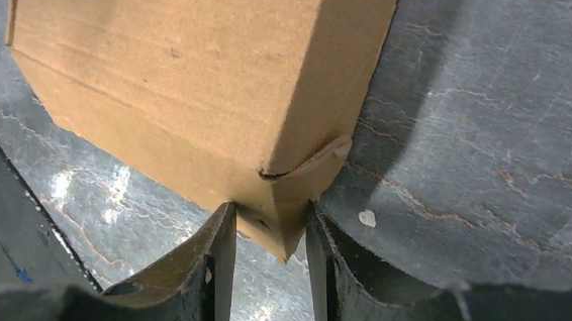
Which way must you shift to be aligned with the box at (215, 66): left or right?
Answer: left
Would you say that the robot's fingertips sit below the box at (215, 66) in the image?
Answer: yes
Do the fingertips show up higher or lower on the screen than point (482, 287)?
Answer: higher
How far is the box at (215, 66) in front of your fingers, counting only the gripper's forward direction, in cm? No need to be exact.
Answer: 2
